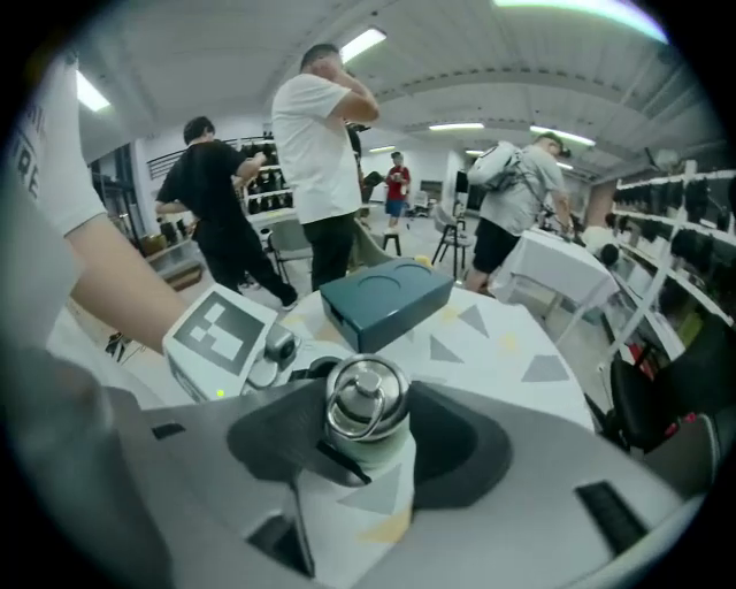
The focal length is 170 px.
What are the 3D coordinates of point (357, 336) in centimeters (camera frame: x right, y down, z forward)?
(-2.1, 6.1, 24.7)

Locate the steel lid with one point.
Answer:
(366, 396)

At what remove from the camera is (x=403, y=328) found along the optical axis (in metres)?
0.304

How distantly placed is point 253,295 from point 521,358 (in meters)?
2.342

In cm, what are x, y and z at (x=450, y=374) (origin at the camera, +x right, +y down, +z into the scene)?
(12.4, 12.5, 24.4)

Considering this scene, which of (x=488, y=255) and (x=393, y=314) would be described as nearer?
(x=393, y=314)

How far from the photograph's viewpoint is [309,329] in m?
0.331

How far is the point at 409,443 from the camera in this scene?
0.546ft

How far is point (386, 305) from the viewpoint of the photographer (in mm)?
279

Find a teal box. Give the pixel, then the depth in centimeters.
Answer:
[385,298], 29.4 centimeters

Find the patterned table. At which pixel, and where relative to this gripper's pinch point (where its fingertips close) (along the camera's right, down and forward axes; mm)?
[493,335], offset (256, 29, 197)

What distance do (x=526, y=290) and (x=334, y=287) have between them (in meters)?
2.559

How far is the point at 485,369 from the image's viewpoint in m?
0.243

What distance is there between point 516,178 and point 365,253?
108.6 cm

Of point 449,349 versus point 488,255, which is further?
point 488,255

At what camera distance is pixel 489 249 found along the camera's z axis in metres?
1.099

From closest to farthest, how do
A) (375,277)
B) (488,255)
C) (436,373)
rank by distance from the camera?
(436,373) < (375,277) < (488,255)

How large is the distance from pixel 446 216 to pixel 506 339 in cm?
201.5

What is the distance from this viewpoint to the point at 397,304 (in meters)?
0.282

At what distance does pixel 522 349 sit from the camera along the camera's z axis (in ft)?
0.877
